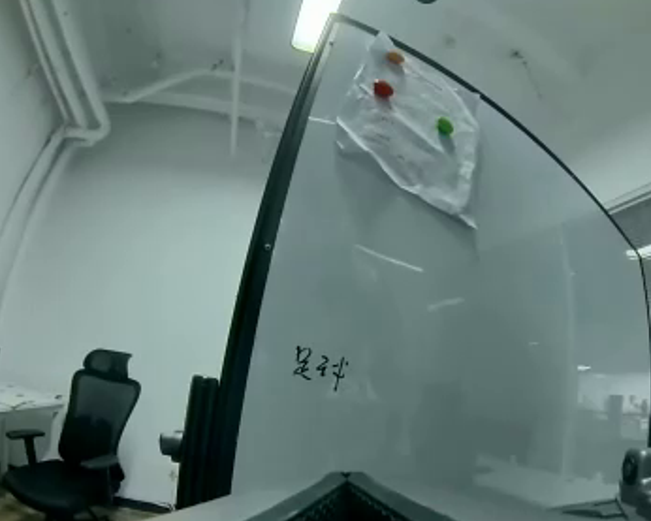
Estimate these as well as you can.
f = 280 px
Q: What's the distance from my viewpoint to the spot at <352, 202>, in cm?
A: Somewhere near 29.3 cm.
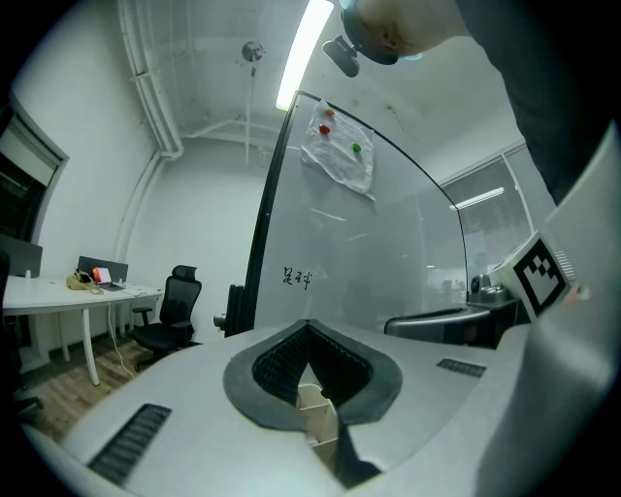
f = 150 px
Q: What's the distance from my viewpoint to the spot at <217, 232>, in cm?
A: Somewhere near 187.8 cm.
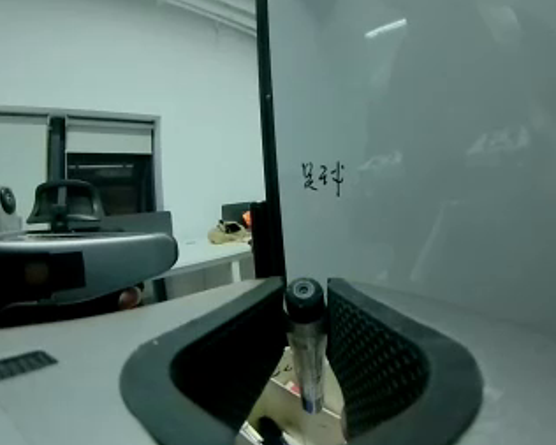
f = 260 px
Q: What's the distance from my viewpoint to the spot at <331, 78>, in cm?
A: Somewhere near 20.5 cm.
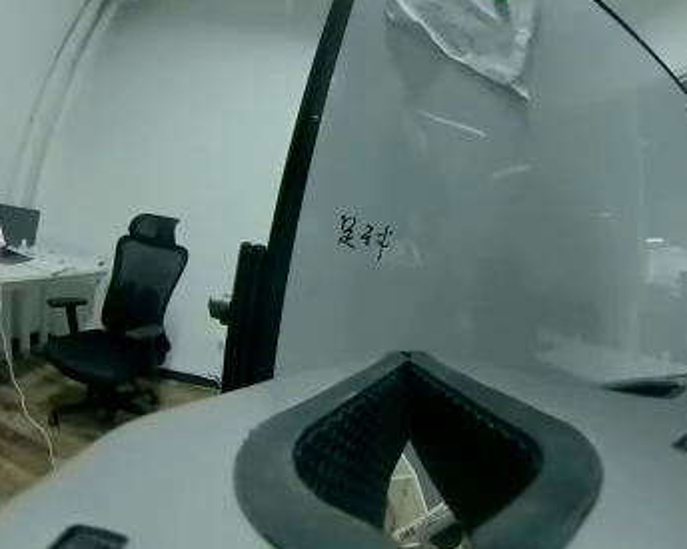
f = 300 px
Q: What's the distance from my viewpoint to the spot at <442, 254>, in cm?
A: Somewhere near 27.8 cm.
